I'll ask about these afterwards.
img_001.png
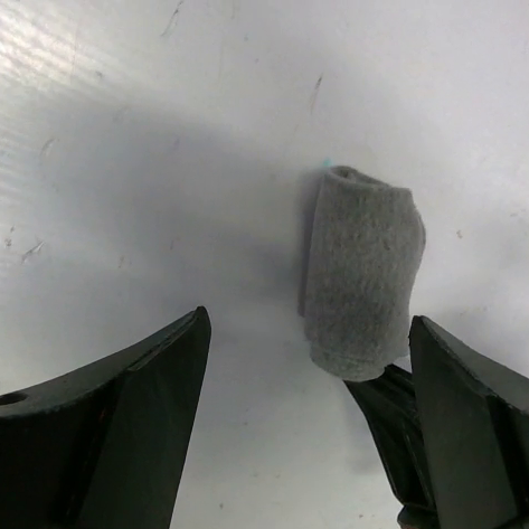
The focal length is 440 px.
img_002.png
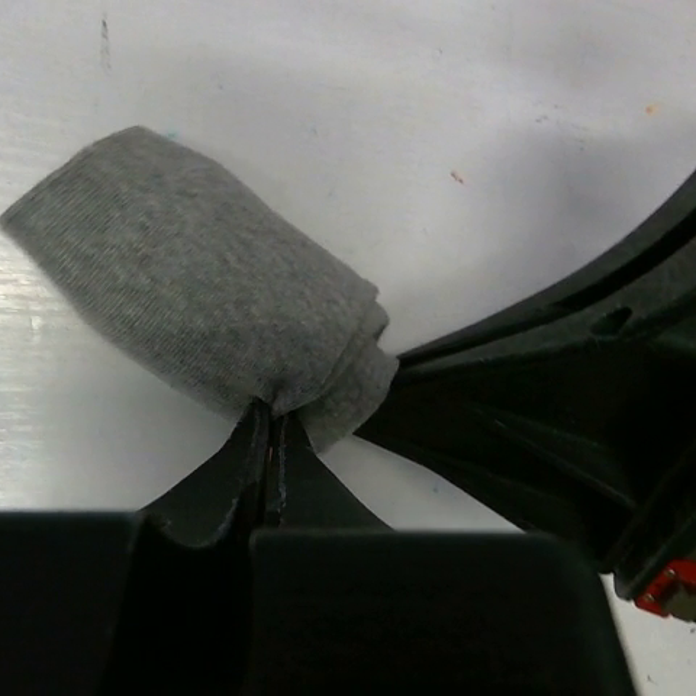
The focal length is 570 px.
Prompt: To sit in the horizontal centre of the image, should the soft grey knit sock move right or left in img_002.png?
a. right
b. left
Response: a

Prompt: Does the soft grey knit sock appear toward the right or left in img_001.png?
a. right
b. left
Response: a

